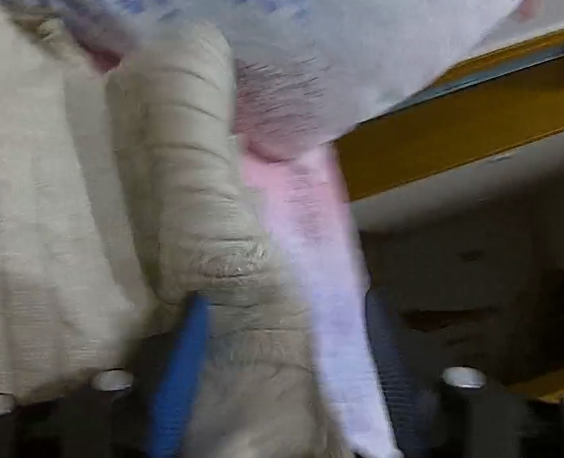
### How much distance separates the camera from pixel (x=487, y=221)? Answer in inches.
88.9 in

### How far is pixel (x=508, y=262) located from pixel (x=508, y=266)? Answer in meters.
0.025 m

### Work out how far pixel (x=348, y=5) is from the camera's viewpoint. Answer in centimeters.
21.3 cm

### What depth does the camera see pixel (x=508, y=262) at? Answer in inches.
86.5 in

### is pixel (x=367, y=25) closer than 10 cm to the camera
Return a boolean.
false

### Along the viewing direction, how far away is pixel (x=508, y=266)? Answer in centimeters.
219.9 cm

